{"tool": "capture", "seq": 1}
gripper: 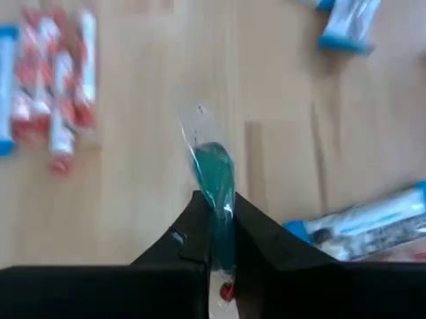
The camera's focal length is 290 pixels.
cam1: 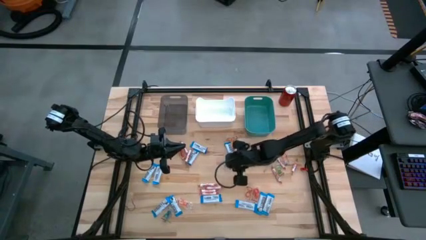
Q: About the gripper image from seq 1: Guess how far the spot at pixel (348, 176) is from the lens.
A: It's roughly 18.1cm from the lens.
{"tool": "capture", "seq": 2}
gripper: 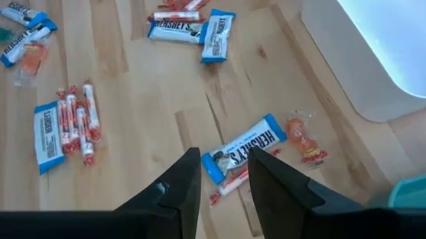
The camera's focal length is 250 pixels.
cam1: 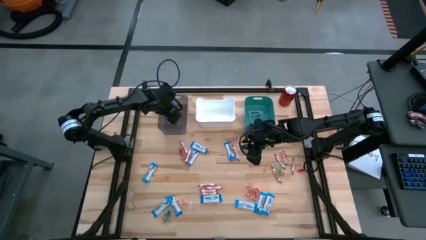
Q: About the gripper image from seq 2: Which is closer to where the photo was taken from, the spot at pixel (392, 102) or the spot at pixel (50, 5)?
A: It's the spot at pixel (392, 102).
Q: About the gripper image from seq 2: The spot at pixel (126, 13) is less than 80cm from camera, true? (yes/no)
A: yes
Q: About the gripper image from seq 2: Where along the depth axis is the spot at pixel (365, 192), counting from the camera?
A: That's 24.8cm.
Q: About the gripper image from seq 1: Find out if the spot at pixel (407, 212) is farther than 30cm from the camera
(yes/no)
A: no
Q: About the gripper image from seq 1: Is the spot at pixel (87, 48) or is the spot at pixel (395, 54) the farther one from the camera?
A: Looks like the spot at pixel (395, 54).
